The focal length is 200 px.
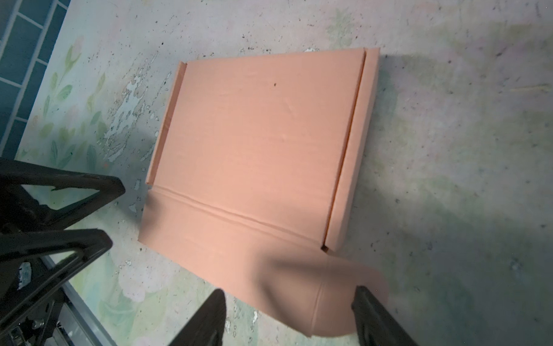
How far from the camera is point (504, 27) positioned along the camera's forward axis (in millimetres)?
117

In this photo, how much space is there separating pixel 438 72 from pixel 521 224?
3.65 inches

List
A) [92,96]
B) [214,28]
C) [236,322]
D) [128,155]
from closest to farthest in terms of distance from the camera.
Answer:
[236,322] → [214,28] → [128,155] → [92,96]

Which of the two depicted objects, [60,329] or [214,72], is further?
[60,329]

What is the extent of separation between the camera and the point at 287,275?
0.104 m

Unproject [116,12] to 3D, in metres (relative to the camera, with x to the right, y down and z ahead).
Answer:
(-0.251, -0.238, 0.350)

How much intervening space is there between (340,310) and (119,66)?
394mm

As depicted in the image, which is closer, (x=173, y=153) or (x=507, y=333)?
(x=507, y=333)

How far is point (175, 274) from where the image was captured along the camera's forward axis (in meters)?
0.196

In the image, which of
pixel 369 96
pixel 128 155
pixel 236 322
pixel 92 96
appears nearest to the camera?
pixel 369 96

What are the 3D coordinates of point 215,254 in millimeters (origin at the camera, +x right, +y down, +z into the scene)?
(-37, 47, 128)

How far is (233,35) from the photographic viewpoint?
22.0 centimetres

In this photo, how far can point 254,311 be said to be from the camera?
0.154 meters

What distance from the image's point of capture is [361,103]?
10.4 cm

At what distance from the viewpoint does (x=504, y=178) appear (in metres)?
0.105

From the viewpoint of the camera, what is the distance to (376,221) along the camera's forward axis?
128mm

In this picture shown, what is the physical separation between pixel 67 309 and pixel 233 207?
1.007ft

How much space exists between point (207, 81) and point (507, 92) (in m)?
0.190

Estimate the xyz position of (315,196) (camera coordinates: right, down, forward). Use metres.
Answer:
(0.021, 0.012, 0.105)

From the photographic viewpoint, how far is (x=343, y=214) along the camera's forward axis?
0.099 m

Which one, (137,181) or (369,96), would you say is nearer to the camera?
(369,96)

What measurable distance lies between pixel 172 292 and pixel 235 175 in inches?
5.50

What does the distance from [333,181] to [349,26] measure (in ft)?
0.426
